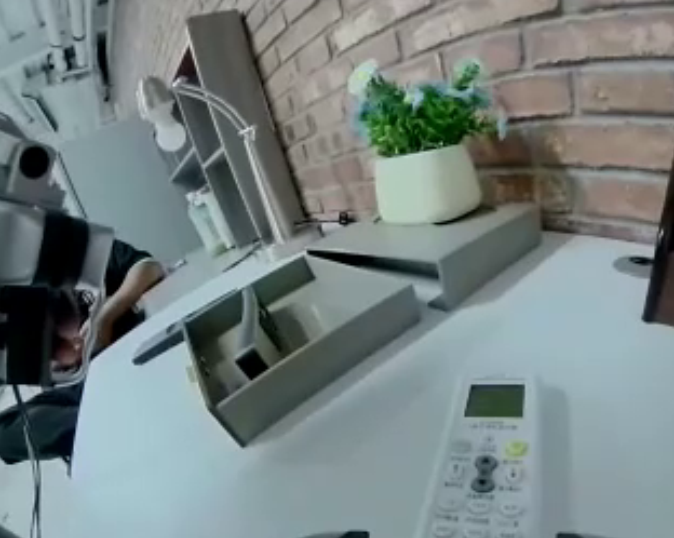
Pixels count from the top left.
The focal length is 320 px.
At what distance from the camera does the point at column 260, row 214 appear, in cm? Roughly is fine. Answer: ~90 centimeters
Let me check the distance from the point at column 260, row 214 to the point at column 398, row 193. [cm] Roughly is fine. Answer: ~57 centimeters
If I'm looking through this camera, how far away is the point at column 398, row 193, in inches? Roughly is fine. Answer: ~15 inches
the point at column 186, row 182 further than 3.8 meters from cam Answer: no
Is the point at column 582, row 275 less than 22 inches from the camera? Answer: yes
